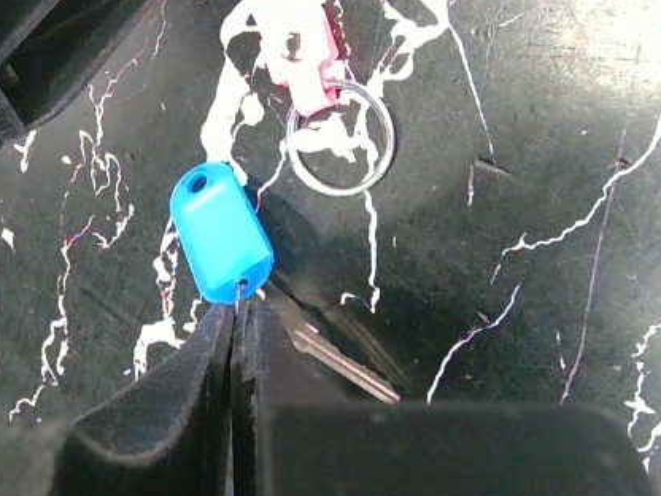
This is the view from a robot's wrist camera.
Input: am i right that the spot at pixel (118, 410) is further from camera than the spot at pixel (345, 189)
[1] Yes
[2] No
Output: [2] No
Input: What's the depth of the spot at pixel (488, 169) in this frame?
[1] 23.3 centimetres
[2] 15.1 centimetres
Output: [2] 15.1 centimetres
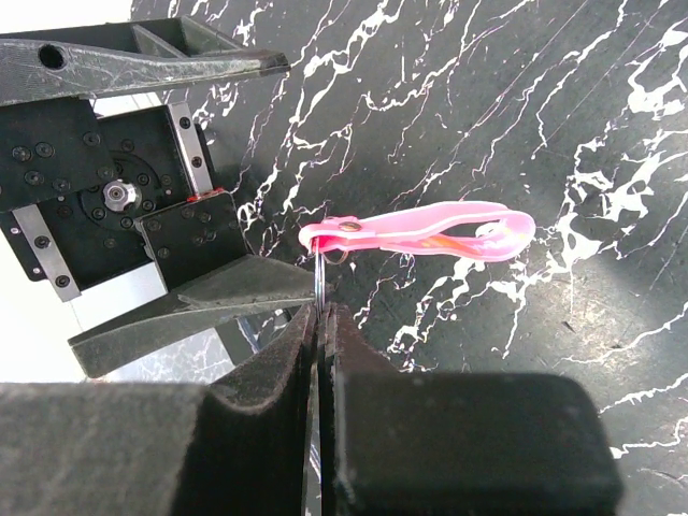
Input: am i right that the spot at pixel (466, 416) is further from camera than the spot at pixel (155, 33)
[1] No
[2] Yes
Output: [1] No
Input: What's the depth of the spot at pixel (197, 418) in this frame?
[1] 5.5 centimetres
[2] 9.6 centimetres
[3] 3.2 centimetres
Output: [3] 3.2 centimetres
